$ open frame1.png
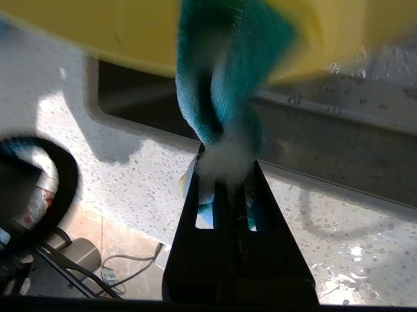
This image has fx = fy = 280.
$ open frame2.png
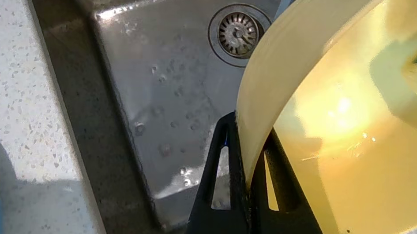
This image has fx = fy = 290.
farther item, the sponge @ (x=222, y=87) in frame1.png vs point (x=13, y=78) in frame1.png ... point (x=13, y=78) in frame1.png
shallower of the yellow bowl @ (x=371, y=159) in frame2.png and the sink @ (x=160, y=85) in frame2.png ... the yellow bowl
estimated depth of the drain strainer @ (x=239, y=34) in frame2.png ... 487 mm
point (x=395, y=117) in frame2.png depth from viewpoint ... 153 mm
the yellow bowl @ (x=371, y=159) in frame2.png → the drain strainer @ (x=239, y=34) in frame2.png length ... 371 mm
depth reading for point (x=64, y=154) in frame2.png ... 229 mm
